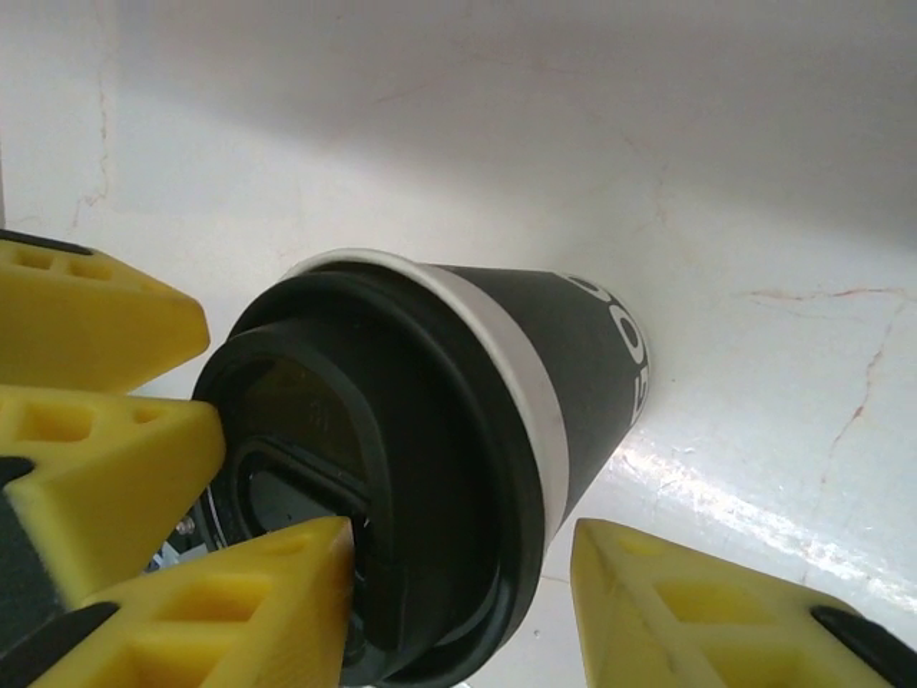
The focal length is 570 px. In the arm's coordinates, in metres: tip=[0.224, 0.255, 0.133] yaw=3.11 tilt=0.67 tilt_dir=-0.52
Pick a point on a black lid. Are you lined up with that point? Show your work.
Black lid: at (367, 409)
Going straight down, the gripper lands at: (463, 545)
Gap right in the picture ≈ -0.013 m
Gap up in the picture ≈ 0.024 m
Picture right, in the arm's axes = (cos(yaw), sin(yaw)) = (cos(3.11), sin(3.11)) = (-1.000, 0.032)
Picture up, in the arm's axes = (-sin(yaw), cos(yaw)) = (-0.032, -1.000)
Move = gap right * picture right + gap up * picture up = -0.013 * (-1.000, 0.032) + 0.024 * (-0.032, -1.000) = (0.012, -0.024) m
Target = tip + move = (0.224, 0.255) + (0.012, -0.024) = (0.236, 0.231) m
Length of the move = sqrt(0.012^2 + (-0.024)^2) = 0.027 m
Lined up (within 0.02 m)? 0.027 >= 0.02, so no
